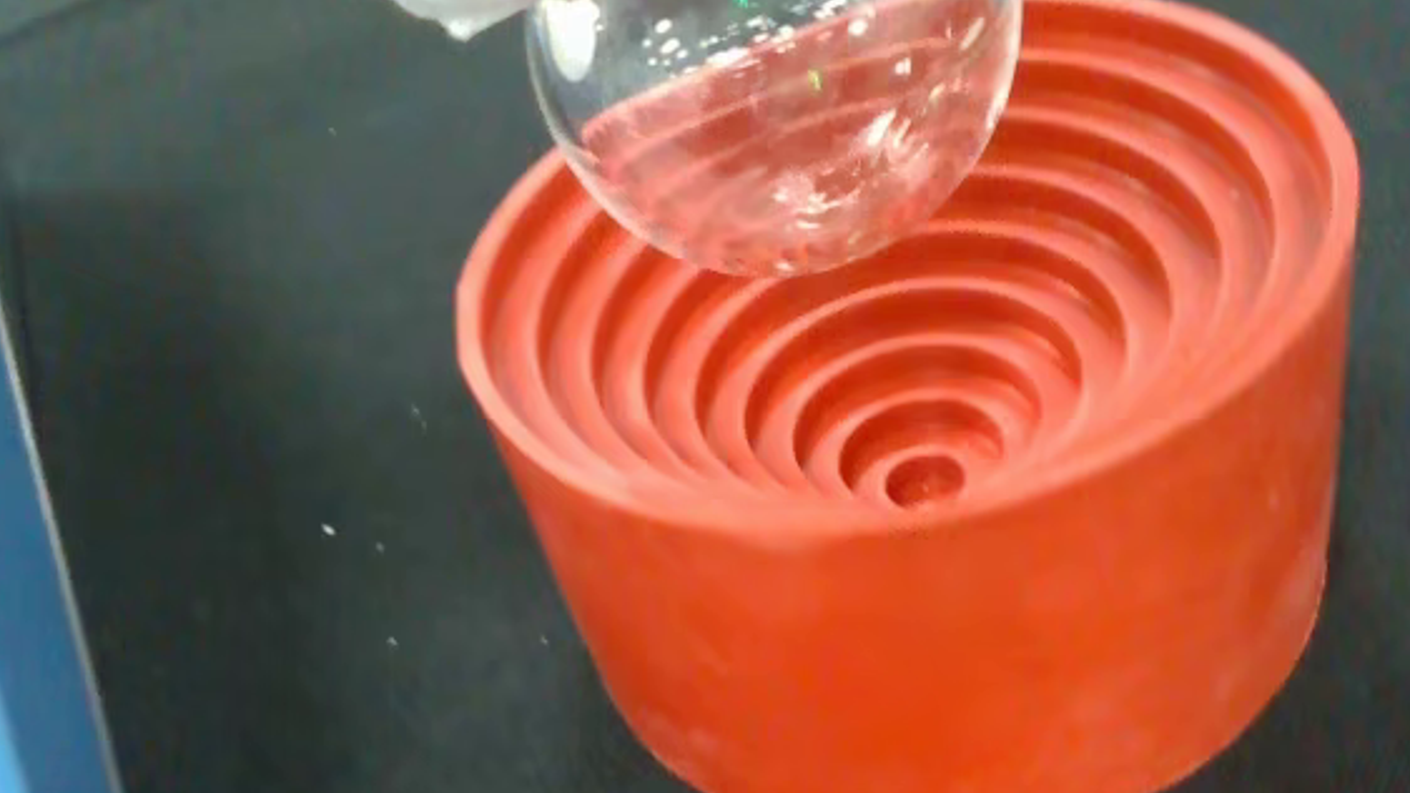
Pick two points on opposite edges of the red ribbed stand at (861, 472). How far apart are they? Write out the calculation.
Actual span ≈ 8.4 cm
Endpoints: (558, 579), (1345, 304)
Span in pixels = √((1345 − 558)² + (579 − 304)²) = 834 px
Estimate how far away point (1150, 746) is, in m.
0.159
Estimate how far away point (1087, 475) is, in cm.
13.3
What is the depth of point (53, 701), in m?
0.165
